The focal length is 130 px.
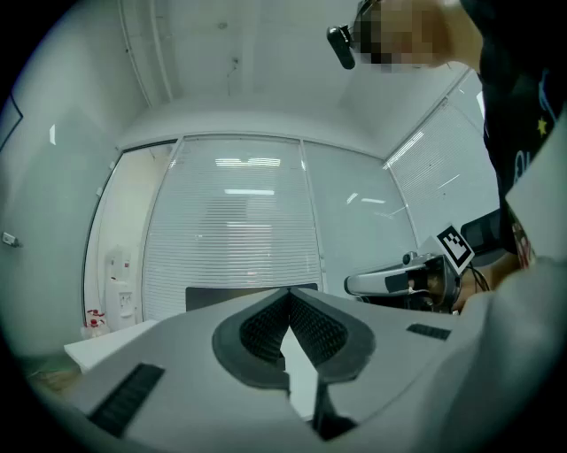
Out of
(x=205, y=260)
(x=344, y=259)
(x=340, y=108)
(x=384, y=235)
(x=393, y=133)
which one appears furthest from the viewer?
(x=340, y=108)

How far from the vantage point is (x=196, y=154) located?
1.006 meters

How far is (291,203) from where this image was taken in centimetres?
99.7

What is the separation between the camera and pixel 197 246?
2.493 ft

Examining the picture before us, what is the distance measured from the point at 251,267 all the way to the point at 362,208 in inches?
41.55

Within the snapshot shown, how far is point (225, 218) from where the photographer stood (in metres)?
0.861

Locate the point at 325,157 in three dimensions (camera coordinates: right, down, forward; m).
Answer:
(0.408, -0.678, 1.251)

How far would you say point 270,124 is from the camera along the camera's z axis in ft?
4.181

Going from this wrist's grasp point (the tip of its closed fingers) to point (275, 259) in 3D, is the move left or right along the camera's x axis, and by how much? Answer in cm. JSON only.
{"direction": "left", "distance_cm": 6.9}

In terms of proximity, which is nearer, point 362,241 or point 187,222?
point 187,222

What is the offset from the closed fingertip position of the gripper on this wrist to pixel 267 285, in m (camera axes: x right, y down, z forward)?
(-0.120, 0.321, 0.657)

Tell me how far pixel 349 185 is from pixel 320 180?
1.017ft

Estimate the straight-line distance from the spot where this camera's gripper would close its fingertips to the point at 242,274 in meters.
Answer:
0.750

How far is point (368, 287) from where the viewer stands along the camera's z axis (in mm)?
140

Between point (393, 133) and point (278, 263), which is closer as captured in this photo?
point (278, 263)

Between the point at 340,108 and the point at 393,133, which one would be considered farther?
the point at 340,108

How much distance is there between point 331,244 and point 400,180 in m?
1.362

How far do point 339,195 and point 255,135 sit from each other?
1.005m

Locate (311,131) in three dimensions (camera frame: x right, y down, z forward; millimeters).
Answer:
(298, -1073, 1345)

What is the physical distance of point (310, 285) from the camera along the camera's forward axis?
0.783 meters

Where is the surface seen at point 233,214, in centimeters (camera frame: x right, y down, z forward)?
(-35.8, -6.6, 88.3)

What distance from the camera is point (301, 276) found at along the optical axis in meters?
0.823

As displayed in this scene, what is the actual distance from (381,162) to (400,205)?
2.182ft

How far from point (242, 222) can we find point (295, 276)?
1.638ft

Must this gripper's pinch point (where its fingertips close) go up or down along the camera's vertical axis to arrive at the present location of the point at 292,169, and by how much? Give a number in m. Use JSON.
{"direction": "up", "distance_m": 0.535}

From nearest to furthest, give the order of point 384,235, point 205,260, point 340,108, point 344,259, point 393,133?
1. point 205,260
2. point 344,259
3. point 384,235
4. point 393,133
5. point 340,108

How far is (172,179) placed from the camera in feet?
2.876
